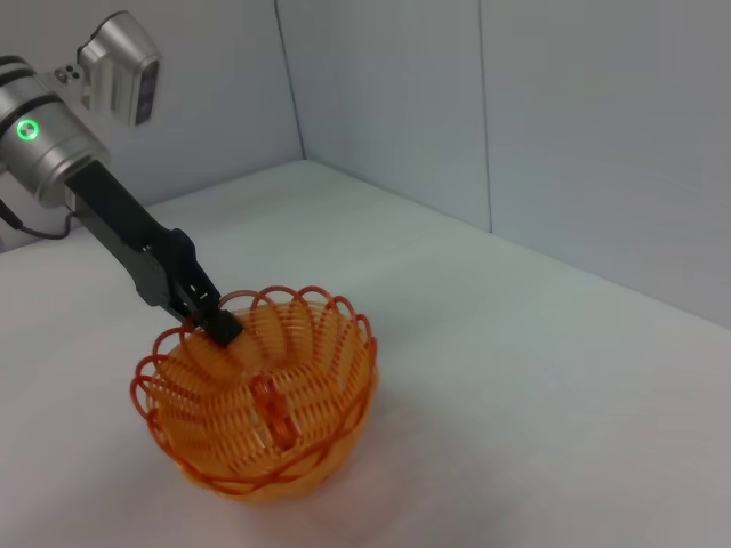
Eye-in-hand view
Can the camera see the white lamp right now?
no
